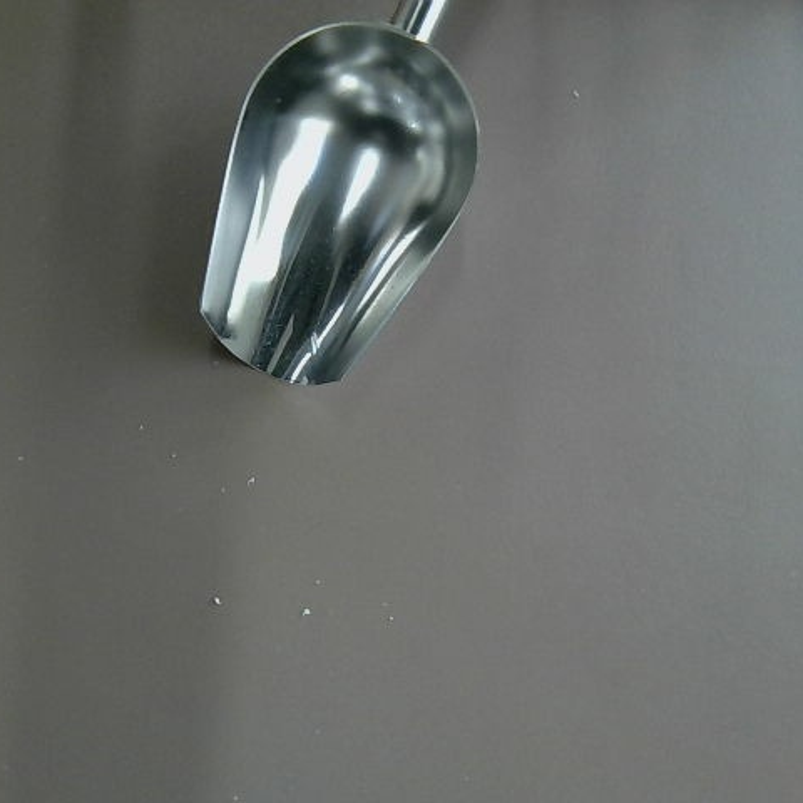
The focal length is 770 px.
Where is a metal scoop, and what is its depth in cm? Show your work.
Pixel: (338, 203)
Endpoints: (230, 152), (457, 217)
Size in the image = sqrt((457 - 230)^2 + (217 - 152)^2) = 236 px
Real size ≈ 9.4 cm
Depth = focal length * real size / size in the image = 770 * 9.4 / 236 = 30.7 cm
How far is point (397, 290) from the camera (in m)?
0.317
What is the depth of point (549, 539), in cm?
34.6
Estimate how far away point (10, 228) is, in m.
0.340
